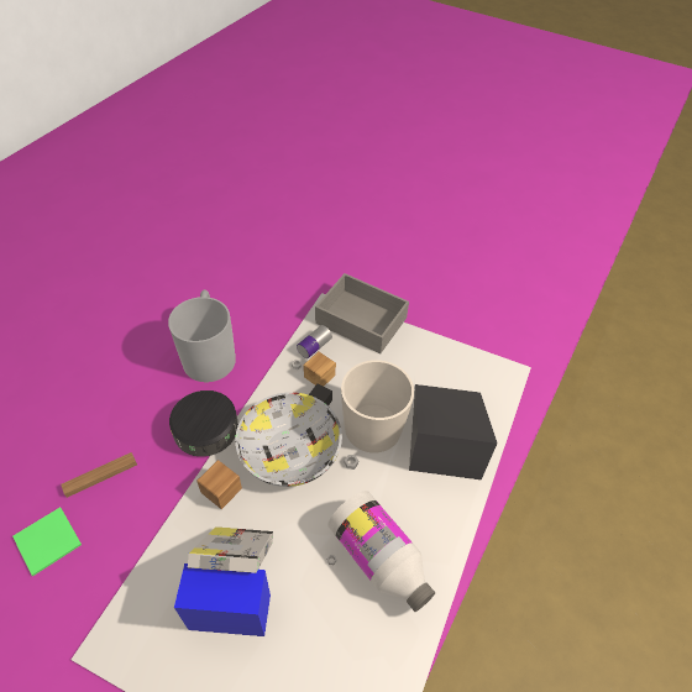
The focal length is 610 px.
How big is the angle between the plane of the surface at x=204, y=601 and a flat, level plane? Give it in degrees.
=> 0
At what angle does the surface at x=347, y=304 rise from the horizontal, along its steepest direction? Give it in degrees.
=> 0
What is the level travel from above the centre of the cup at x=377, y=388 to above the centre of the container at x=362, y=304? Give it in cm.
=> 19.3
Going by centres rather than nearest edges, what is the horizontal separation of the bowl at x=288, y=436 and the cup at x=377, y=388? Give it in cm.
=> 11.5
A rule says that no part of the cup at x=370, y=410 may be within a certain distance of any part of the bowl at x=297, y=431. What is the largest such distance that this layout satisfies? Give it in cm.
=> 0.7
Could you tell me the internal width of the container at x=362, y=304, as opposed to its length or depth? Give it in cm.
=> 7.8
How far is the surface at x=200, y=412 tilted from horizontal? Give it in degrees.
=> 0
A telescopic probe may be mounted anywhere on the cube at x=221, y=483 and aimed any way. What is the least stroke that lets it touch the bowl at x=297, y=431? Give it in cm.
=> 1.2
